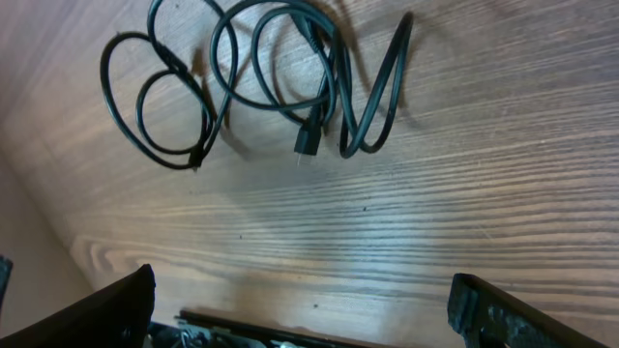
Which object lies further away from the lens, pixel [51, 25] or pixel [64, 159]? pixel [64, 159]
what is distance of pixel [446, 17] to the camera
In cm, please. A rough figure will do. 20
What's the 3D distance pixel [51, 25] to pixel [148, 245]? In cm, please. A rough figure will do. 36
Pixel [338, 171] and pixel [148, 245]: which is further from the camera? pixel [148, 245]
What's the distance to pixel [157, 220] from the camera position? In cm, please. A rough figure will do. 50
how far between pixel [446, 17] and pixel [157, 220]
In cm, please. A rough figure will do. 48
